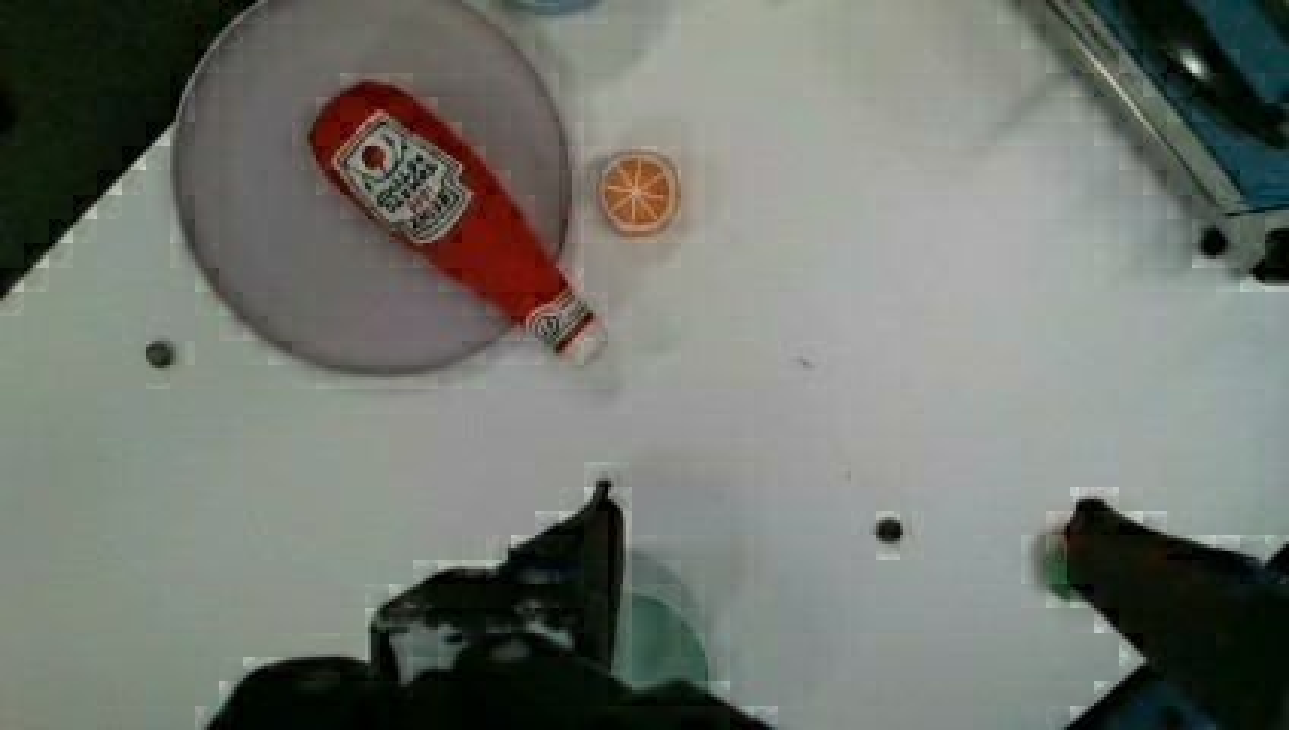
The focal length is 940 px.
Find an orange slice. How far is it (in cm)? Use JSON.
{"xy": [636, 180], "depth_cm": 55.5}
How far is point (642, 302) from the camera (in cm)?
59.2
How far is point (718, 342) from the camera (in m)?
0.590
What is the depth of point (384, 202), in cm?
51.0
